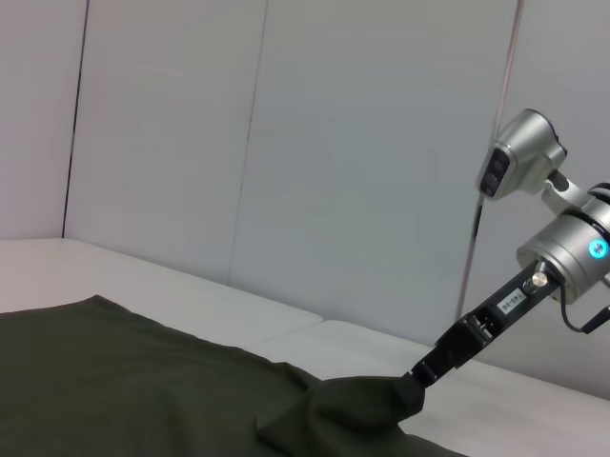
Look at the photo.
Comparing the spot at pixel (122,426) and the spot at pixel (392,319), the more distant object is the spot at pixel (392,319).
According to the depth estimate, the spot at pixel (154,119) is 105.9 cm from the camera.
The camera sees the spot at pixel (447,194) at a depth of 81.2 cm.
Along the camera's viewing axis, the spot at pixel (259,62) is 95.5 cm out.
